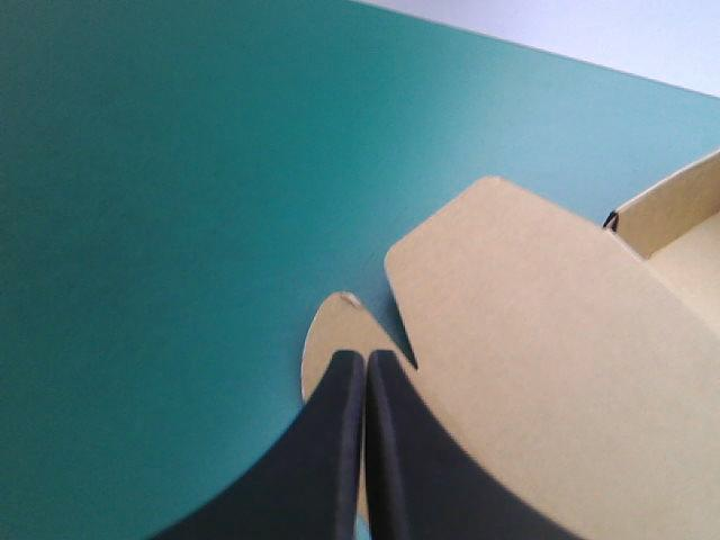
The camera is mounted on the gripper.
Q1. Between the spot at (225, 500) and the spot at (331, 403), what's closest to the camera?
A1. the spot at (225, 500)

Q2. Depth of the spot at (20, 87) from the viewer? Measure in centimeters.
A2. approx. 55.9 cm

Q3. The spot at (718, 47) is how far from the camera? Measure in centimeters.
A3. approx. 63.7 cm

